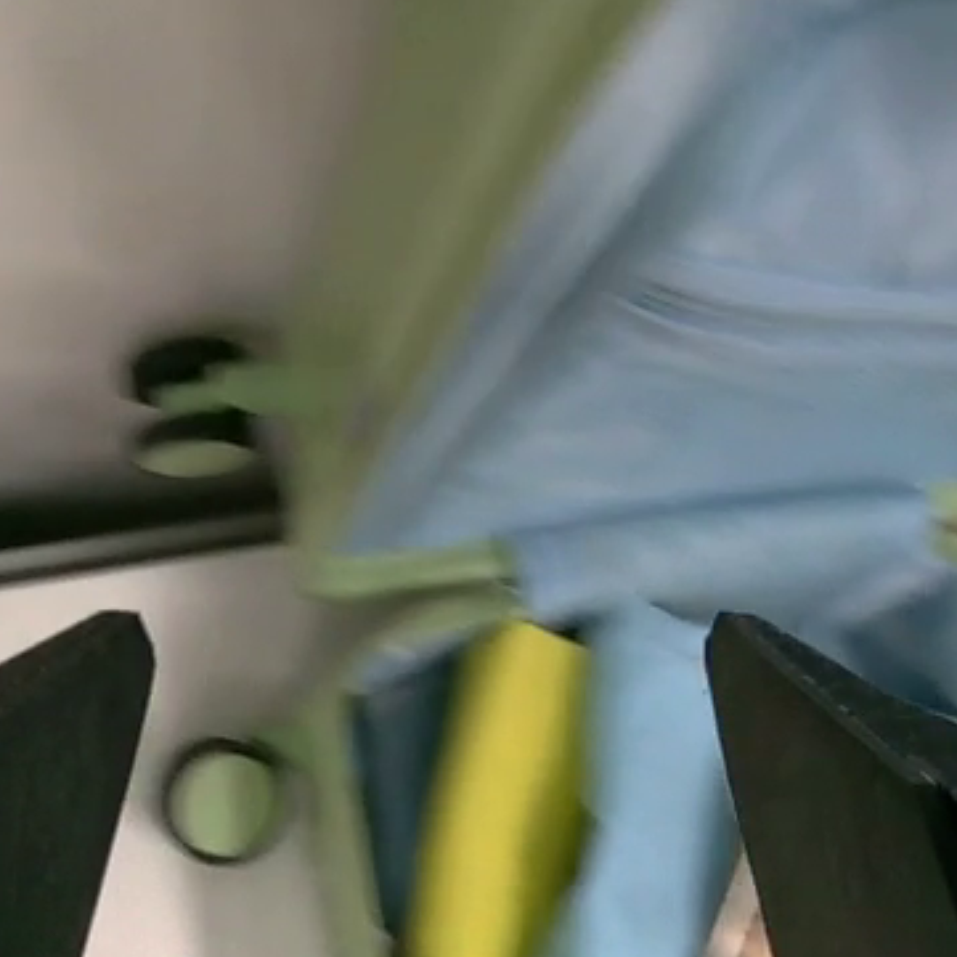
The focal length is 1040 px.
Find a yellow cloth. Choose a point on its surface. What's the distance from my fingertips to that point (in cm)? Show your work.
Where the fingertips would meet: at (425, 631), depth ≈ 14.9 cm
Yellow cloth: at (502, 841), depth ≈ 45.4 cm
Ahead = object depth - fingertip depth = 45.4 - 14.9 = 30.5 cm
Right of the fingertips ≈ 2.2 cm
Down from the fingertips ≈ 12.5 cm
Straight-line distance = √(ahead² + right² + down²) = √(30.5² + 2.2² + 12.5²) = 33.0 cm
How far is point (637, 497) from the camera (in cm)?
44.5
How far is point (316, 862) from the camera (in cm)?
51.4
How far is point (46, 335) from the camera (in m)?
0.411
